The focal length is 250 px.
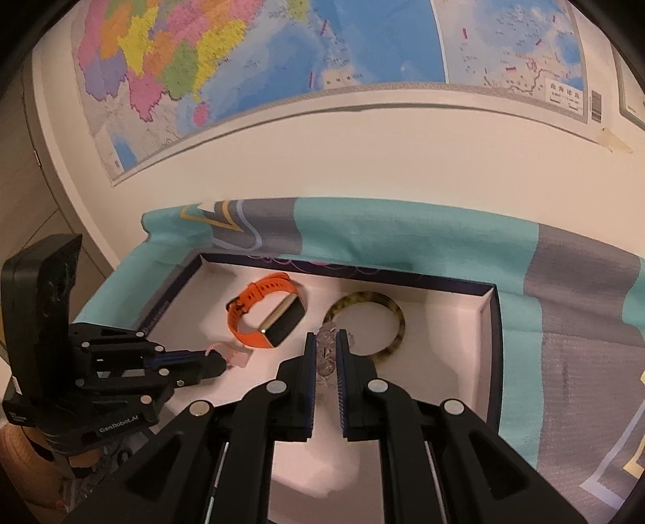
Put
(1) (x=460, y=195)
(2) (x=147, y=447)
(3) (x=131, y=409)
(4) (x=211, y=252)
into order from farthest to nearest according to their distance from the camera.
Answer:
(4) (x=211, y=252), (1) (x=460, y=195), (3) (x=131, y=409), (2) (x=147, y=447)

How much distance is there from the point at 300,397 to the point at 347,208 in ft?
0.67

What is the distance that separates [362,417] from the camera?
6.8 cm

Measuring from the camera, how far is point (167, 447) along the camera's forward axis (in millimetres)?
45

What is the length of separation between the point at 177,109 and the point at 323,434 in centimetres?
40.0

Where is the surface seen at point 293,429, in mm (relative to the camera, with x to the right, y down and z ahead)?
(-9, 45, 63)

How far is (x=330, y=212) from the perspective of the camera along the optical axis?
0.25m

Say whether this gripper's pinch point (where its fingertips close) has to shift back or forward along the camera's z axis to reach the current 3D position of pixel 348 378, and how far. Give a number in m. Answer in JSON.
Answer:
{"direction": "back", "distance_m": 0.046}

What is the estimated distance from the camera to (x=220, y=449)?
0.06 m

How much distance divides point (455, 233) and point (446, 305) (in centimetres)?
7.1

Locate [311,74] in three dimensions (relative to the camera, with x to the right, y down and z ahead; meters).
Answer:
(-0.011, -0.183, 0.165)

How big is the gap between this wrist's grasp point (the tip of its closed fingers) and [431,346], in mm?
81

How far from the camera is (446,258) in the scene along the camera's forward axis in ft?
0.71

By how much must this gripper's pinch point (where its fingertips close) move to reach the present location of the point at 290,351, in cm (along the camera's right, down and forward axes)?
(-2.7, 1.9, 5.3)

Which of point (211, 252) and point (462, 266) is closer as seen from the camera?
point (462, 266)

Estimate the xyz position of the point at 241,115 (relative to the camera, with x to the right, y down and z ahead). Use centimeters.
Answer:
(-9.2, -18.2, 22.0)

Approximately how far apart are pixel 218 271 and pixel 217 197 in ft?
0.45

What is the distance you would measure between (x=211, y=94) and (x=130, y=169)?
338mm

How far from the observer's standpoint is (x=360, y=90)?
16.3cm

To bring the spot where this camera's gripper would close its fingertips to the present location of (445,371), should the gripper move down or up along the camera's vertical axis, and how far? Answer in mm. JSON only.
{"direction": "down", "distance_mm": 26}

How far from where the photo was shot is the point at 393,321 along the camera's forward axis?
0.18 meters

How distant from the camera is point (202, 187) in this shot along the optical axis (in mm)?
329

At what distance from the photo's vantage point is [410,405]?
6.7cm

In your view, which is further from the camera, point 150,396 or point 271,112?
point 271,112

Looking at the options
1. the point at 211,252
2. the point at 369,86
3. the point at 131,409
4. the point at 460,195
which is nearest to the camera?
the point at 131,409

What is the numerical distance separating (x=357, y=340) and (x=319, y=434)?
74 millimetres

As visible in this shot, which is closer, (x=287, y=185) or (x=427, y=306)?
(x=427, y=306)
